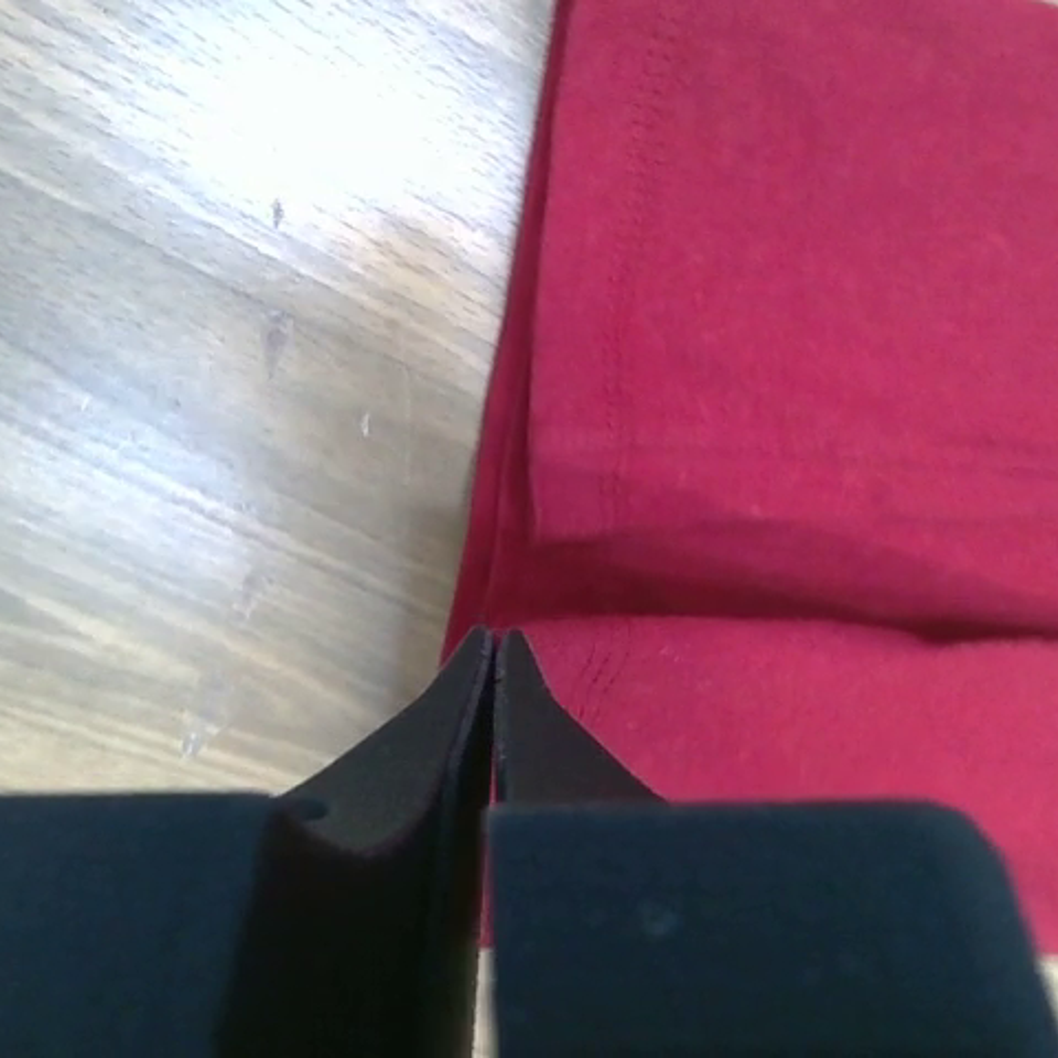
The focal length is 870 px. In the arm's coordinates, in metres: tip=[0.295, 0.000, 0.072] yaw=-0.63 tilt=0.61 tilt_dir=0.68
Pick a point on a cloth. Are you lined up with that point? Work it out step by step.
Cloth: pixel (849, 505)
Where the gripper would land, going straight down: (458, 547)
Offset right in the picture ≈ 0.097 m
Offset up in the picture ≈ 0.006 m
Picture right, in the arm's axes = (cos(yaw), sin(yaw)) = (cos(-0.63), sin(-0.63)) = (0.808, -0.589)
Picture up, in the arm's axes = (-sin(yaw), cos(yaw)) = (0.589, 0.808)
Move = offset right * picture right + offset up * picture up = 0.097 * (0.808, -0.589) + 0.006 * (0.589, 0.808) = (0.082, -0.052) m
Target = tip + move = (0.295, 0.000) + (0.082, -0.052) = (0.377, -0.052) m
Length of the move = sqrt(0.082^2 + (-0.052)^2) = 0.097 m
Lined up (within 0.02 m)? 0.097 >= 0.02, so no
